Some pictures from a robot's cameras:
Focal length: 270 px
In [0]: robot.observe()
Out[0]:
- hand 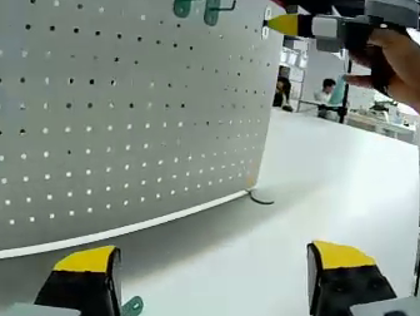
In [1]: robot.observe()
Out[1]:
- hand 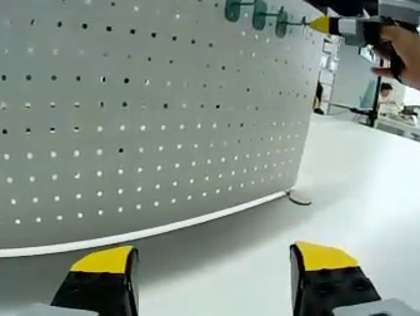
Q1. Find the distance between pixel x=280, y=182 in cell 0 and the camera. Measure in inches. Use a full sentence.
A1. Seen from the camera, pixel x=280, y=182 in cell 0 lies at a depth of 24.0 in.

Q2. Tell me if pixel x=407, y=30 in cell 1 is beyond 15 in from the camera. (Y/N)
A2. N

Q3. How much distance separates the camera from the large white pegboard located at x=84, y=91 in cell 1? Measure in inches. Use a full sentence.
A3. The large white pegboard located at x=84, y=91 in cell 1 sits 9.2 in from the camera.

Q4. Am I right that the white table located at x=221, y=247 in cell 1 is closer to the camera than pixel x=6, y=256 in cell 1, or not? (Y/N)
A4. N

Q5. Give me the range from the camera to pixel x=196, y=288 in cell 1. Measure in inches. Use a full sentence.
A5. From the lens, pixel x=196, y=288 in cell 1 is about 10.7 in away.

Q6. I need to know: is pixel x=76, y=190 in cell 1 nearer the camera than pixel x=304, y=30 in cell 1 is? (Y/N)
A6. Y

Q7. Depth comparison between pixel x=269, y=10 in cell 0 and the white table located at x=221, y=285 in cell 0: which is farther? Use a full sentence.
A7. Comparing the white table located at x=221, y=285 in cell 0 and pixel x=269, y=10 in cell 0, the more distant object is pixel x=269, y=10 in cell 0.

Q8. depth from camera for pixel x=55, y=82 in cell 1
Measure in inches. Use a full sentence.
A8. Pixel x=55, y=82 in cell 1 sits 8.4 in from the camera.

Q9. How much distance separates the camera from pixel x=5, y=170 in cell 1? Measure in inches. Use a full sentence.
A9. Looking through the camera, pixel x=5, y=170 in cell 1 is about 8.2 in away.

